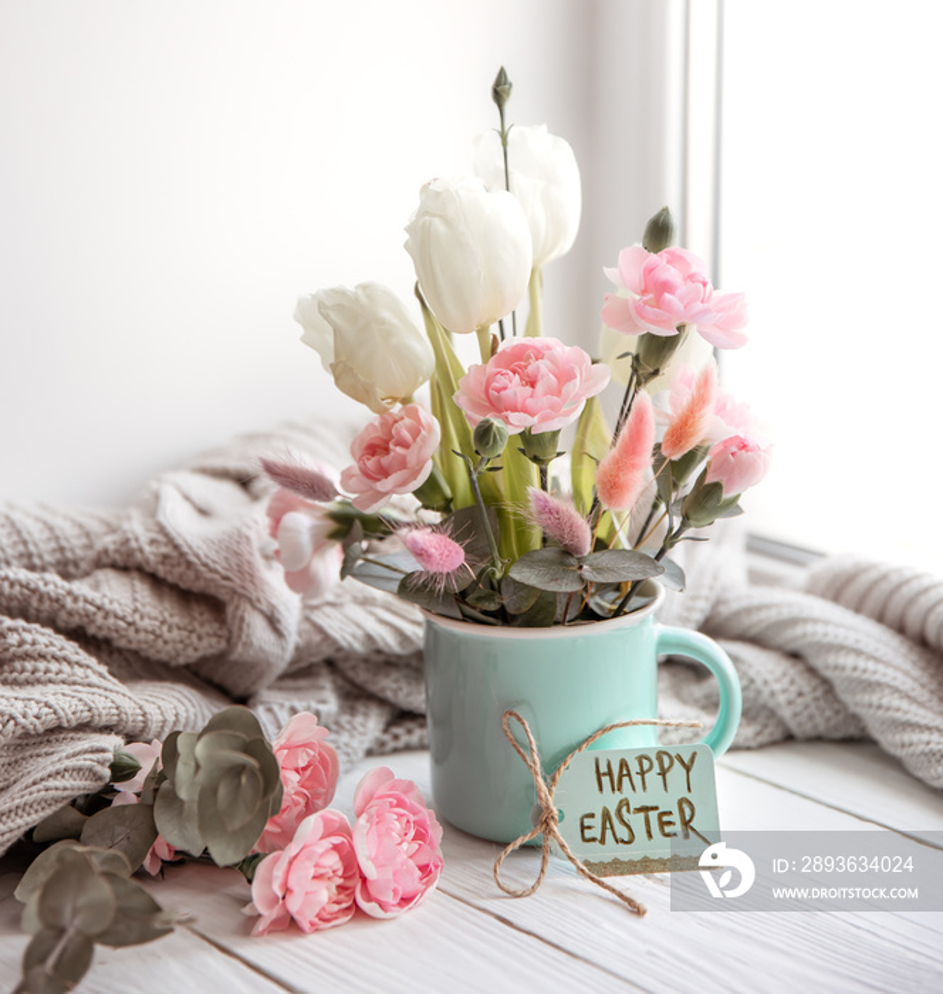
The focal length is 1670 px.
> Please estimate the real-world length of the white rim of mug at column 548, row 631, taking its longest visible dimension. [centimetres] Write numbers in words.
Eight centimetres.
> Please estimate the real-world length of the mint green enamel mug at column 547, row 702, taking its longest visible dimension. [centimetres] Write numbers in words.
Eleven centimetres.
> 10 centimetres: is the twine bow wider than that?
No.
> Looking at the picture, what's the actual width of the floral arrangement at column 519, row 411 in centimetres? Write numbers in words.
Seventeen centimetres.
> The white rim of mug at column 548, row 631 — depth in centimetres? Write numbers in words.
Sixty-one centimetres.
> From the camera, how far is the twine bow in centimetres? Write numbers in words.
Sixty centimetres.
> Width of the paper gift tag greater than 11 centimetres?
No.
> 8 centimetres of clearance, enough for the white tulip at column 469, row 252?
Yes.
